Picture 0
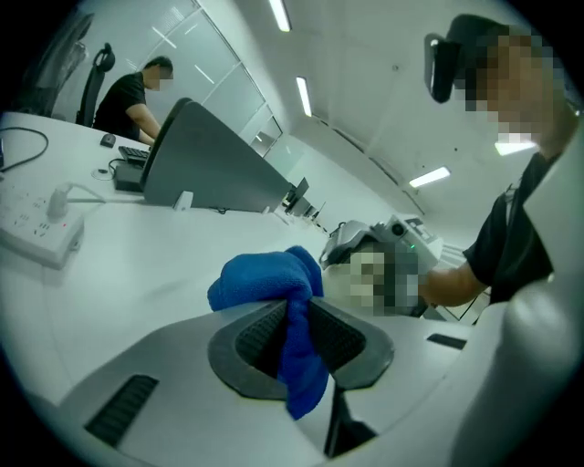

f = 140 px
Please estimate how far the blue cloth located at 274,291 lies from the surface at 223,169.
0.40 m.
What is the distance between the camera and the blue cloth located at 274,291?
0.10 m.
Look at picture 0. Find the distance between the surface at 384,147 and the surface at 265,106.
3.12 m.
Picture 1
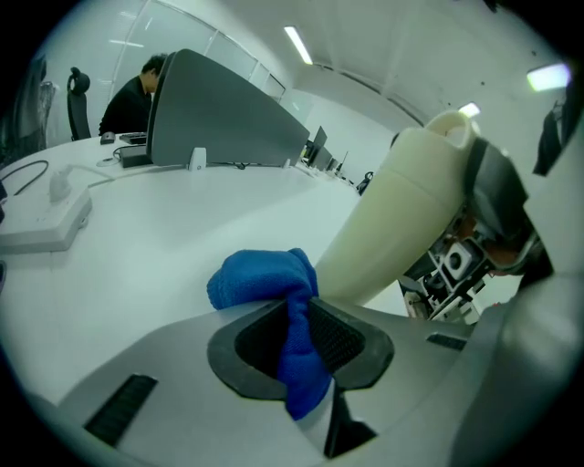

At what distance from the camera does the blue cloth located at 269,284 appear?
0.10 m.
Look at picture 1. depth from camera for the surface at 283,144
0.59 m.
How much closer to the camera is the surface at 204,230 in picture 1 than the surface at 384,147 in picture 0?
2.71 m.
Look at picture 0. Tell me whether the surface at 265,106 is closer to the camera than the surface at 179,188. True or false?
False.
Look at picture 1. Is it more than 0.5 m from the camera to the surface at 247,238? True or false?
False.
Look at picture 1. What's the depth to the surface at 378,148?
2.95 m.
